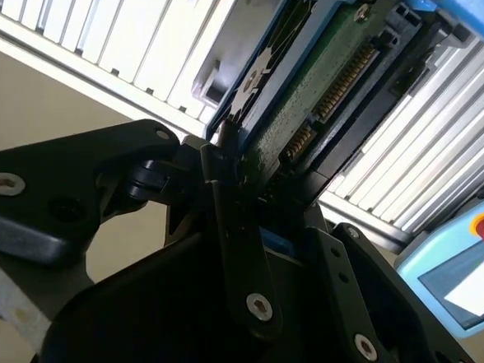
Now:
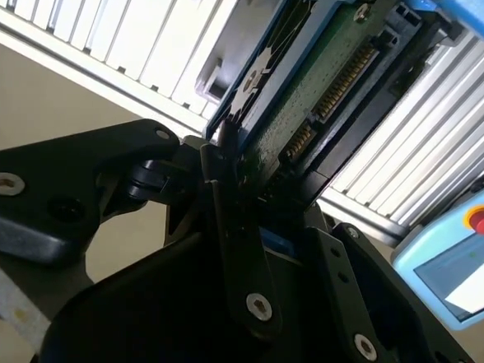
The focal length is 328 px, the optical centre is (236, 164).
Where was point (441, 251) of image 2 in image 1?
[446, 259]
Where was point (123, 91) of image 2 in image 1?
[116, 95]
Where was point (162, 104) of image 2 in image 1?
[158, 108]
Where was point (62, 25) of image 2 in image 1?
[53, 25]
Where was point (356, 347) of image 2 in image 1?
on the gripper
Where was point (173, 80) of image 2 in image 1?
[169, 82]
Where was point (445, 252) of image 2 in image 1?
[450, 260]
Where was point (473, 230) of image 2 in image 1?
[480, 238]
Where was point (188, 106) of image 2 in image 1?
[184, 110]
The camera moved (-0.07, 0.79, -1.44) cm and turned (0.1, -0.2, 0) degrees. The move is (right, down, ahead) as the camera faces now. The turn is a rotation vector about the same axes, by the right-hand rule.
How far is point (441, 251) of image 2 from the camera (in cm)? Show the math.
Match in image 1: (446, 259)
Lens distortion: small
With the camera's turn undone = (446, 259) rotated by (-0.1, 0.2, 0) degrees = (448, 260)
Parallax in y = 260 − 251 = 9 px, too small to triangulate
Depth by eye ≈ 43.2 cm
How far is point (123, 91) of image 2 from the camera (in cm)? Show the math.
Match in image 1: (116, 95)
Lens distortion: small
With the camera's turn undone = (116, 95) rotated by (-0.1, 0.2, 0) degrees = (117, 96)
Parallax in x = 117 − 123 = -6 px, too small to triangulate
Depth by eye ≈ 37.8 cm
